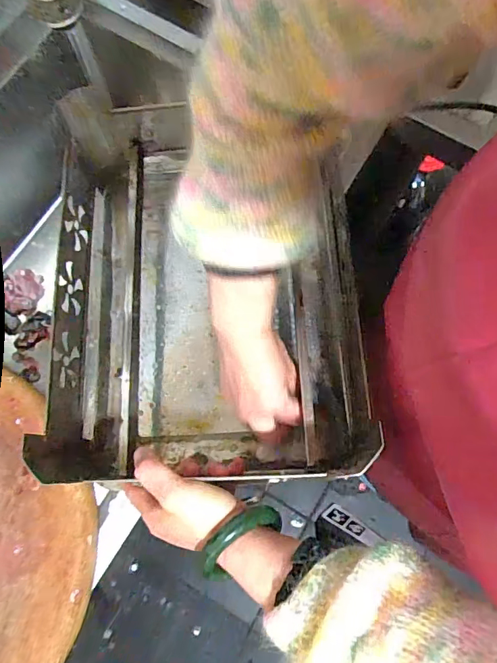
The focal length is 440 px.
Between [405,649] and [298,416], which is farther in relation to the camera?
[298,416]

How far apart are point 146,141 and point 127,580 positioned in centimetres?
110.5

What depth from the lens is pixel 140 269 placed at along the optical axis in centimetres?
55.7

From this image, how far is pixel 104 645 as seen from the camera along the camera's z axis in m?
1.14

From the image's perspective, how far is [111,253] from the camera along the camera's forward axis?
0.55 metres

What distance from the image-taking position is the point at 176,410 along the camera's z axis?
498 millimetres

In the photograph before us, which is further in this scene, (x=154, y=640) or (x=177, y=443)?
(x=154, y=640)

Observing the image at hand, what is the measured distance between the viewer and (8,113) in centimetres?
64.2

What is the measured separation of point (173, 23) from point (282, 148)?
1.558 ft

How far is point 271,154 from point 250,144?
15 millimetres

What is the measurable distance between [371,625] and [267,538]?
9.1 cm

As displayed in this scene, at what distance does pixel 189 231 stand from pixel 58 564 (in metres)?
0.34

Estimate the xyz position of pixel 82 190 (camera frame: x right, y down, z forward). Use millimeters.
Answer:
(-196, -166, 521)

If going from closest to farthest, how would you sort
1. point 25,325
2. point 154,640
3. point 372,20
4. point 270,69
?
1. point 372,20
2. point 270,69
3. point 25,325
4. point 154,640

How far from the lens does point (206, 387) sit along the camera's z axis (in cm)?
50.1

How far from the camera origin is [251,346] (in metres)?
0.40

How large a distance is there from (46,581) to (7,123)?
0.62 meters

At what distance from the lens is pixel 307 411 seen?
0.42 metres

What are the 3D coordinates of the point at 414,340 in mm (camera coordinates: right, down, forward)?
(108, 6, 286)

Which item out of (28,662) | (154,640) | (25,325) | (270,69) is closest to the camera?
(270,69)

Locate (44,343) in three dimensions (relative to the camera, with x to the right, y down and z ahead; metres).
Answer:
(-0.360, 0.022, 0.778)

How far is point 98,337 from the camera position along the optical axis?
1.676 ft

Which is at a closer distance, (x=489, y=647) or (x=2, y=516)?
(x=489, y=647)
